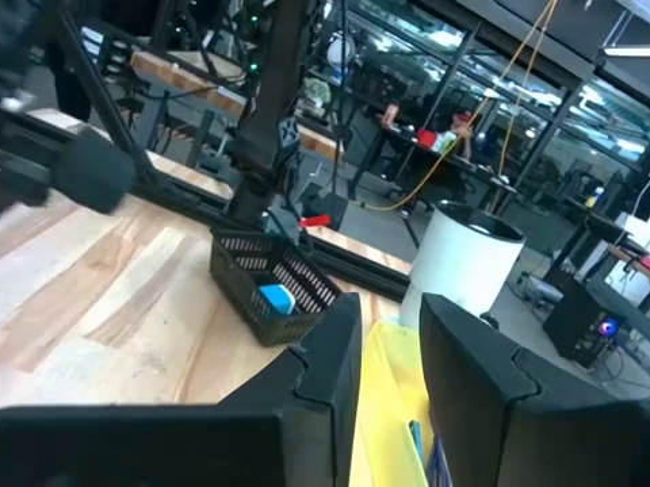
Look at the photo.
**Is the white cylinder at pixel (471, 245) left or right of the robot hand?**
right

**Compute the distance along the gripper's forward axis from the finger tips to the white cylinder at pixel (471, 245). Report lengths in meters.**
approx. 0.332m

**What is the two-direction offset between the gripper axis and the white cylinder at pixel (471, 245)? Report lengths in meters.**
0.107m to the right, then 0.108m down

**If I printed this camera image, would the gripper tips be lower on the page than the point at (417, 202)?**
yes

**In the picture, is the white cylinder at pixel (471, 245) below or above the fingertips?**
above

